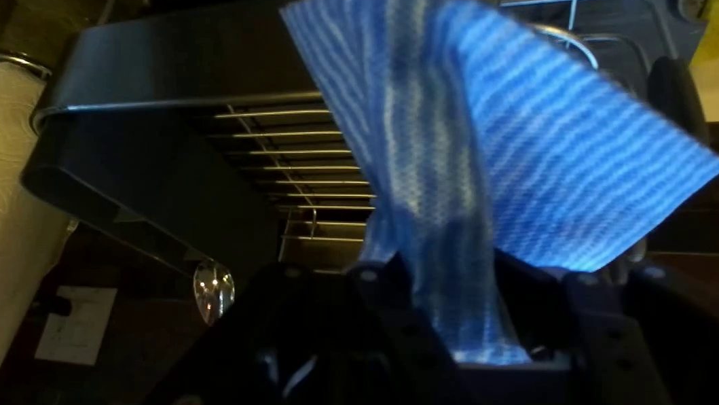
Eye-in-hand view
[request] Estimate the distance between the camera and the spot at pixel (434, 240). I need it in meters. Number only.
[reply] 0.134
[request] Quick one: depth of the spot at pixel (566, 169) in meters? Number only.
[reply] 0.150
[request] Guess how far the spot at pixel (432, 163) is from the lens. I need it in meters. Number only.
[reply] 0.133
